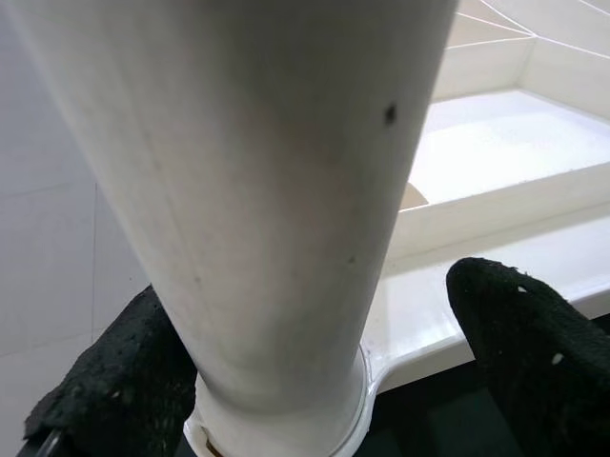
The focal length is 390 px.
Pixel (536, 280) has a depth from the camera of 78mm.
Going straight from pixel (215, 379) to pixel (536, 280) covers 67mm.
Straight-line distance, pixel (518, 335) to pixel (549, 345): 7mm.
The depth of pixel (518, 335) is 71mm.
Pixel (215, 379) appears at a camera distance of 74mm.
